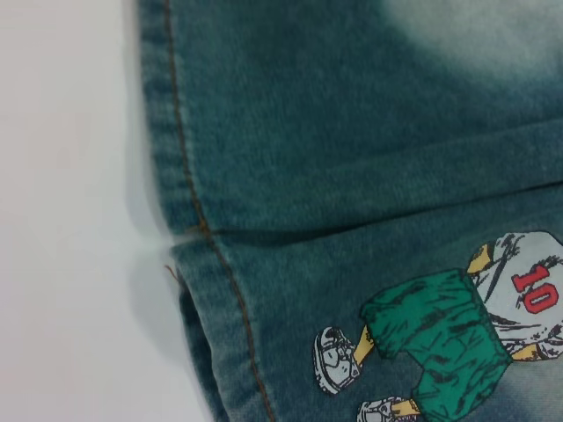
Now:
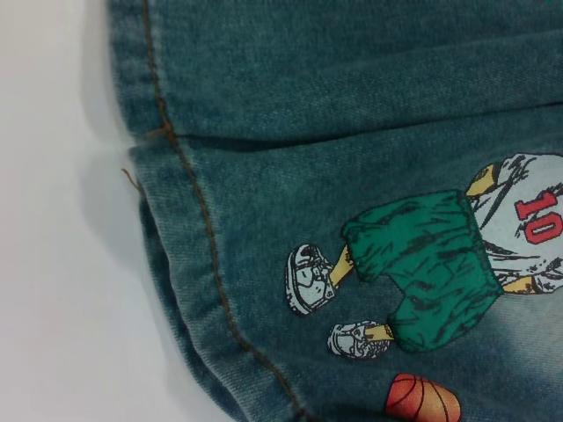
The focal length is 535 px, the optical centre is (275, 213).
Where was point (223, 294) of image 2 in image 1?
[260, 380]
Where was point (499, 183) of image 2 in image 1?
[495, 260]
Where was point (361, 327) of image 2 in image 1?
[387, 403]
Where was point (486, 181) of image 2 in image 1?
[483, 259]
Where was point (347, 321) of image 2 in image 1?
[373, 398]
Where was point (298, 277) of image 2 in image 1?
[325, 358]
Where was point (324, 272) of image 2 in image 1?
[348, 352]
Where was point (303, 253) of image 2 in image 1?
[327, 335]
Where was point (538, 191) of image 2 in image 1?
[531, 265]
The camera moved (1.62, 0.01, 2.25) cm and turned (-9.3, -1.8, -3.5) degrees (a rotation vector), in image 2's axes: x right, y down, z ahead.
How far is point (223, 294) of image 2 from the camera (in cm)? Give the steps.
In image 1: (260, 380)
Lens distortion: small
Corrected for the turn = (260, 380) rotated by (9.3, 1.8, 3.5) degrees = (270, 288)
Parallax in x = 270 - 223 = 47 px
Pixels from centre = 270 - 275 = -5 px
Depth = (focal length × move right - pixels from centre × move ahead) / parallax = (535 × 1.62 - (-5) × 2.25) / 47 = (866.7 - (-11.25)) / 47 = 877.95 / 47 = 18.7 cm
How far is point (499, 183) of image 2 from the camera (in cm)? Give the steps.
In image 1: (495, 260)
Lens distortion: small
Corrected for the turn = (495, 260) rotated by (9.3, 1.8, 3.5) degrees = (514, 187)
Parallax in x = 514 - 499 = 15 px
Pixels from centre = 514 - 275 = 239 px
Depth = (focal length × move right - pixels from centre × move ahead) / parallax = (535 × 1.62 - 239 × 2.25) / 15 = (866.7 - 537.75) / 15 = 328.95 / 15 = 21.9 cm
